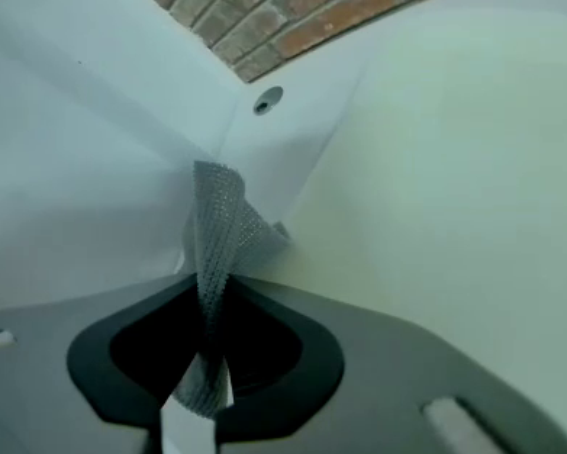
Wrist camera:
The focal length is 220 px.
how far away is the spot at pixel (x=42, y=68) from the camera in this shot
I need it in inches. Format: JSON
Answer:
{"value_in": 5.2}
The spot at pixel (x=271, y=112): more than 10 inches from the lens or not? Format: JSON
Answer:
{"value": true}
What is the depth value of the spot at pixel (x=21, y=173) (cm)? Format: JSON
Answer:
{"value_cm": 15.9}
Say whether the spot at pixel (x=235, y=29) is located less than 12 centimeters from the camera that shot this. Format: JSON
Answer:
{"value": false}
